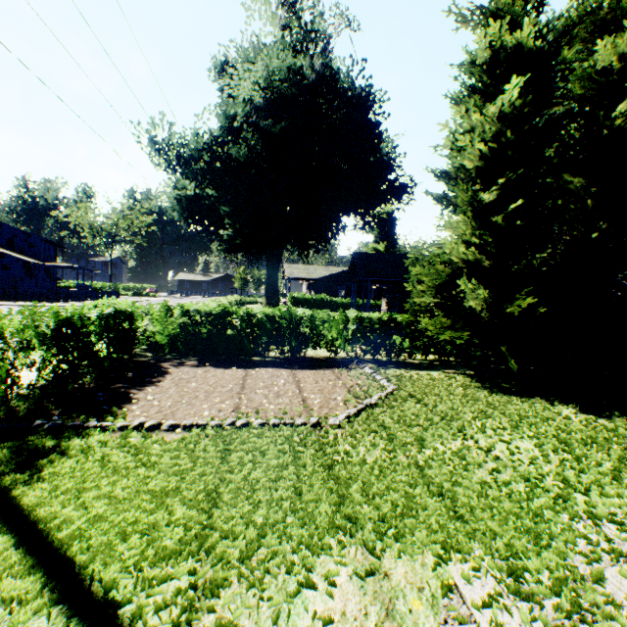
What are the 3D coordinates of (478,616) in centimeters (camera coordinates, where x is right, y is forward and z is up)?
(128, 243, -235)

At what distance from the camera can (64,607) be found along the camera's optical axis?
2.35 m

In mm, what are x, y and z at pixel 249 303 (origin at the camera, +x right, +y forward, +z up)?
(-10561, 51594, 1693)

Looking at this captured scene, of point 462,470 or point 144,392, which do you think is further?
point 144,392

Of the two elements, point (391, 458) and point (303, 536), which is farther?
point (391, 458)

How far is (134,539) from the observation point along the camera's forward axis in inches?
116

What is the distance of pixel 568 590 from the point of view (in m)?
2.63

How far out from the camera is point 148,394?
23.0 ft

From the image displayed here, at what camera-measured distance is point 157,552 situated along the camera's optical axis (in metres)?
2.84

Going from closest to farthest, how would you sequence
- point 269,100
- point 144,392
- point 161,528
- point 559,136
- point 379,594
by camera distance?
point 379,594
point 161,528
point 144,392
point 559,136
point 269,100

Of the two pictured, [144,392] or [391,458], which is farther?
[144,392]

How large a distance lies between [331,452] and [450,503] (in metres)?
1.77

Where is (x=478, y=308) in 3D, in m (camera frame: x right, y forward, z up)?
(4.48, 8.52, 0.15)

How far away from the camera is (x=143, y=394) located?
6.98 m

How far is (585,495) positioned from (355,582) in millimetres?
3444

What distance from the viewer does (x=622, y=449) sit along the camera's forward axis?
5438mm

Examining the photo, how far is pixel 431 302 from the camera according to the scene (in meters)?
11.1

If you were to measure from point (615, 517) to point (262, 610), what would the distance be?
3985 millimetres

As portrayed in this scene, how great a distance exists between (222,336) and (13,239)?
51.1 metres

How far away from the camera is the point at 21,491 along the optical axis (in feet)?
11.5

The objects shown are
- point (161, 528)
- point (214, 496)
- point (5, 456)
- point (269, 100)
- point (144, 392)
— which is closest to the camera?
point (161, 528)

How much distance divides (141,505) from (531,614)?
371 cm

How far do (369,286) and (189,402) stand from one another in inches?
600
